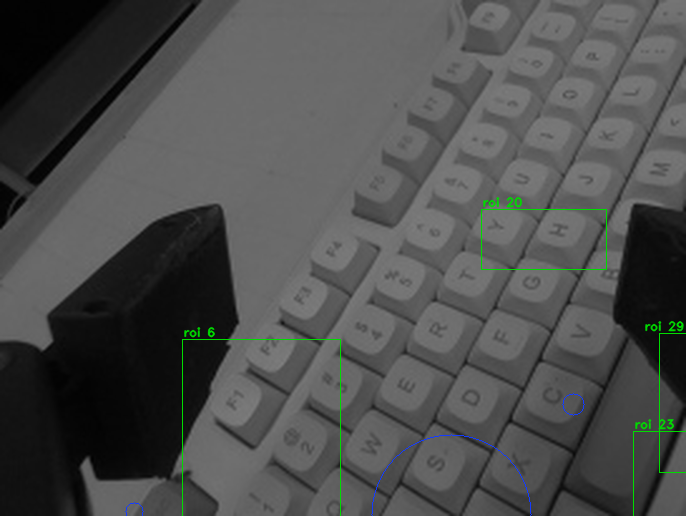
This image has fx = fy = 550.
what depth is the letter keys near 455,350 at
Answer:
15.3 cm
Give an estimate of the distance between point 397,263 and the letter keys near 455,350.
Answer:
3.5 cm
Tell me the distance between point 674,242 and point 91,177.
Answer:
36.6 cm
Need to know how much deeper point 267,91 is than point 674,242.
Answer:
25.0 cm
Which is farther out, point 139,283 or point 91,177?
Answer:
Point 91,177
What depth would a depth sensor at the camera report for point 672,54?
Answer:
17.2 cm
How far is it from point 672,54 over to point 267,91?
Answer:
22.5 cm
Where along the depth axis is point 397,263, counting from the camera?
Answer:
17.2 cm
